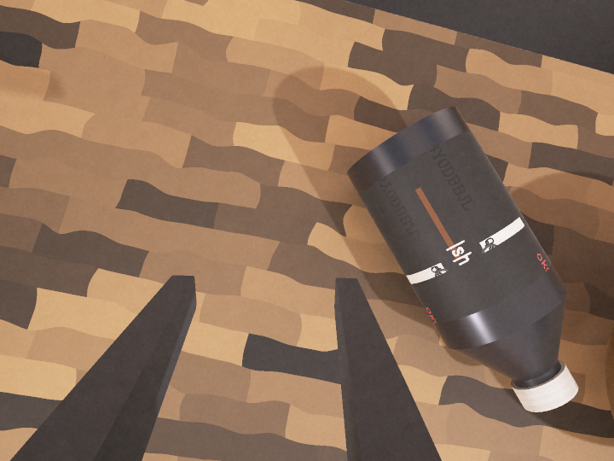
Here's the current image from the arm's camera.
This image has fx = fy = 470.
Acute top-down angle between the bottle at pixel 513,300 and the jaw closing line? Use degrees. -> Approximately 60°.
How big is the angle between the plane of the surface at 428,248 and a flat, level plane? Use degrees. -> Approximately 50°.
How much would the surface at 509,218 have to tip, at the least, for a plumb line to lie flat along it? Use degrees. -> Approximately 66°.
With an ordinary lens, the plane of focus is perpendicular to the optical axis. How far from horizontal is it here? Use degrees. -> Approximately 11°.
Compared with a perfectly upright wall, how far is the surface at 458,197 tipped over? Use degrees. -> Approximately 81°.
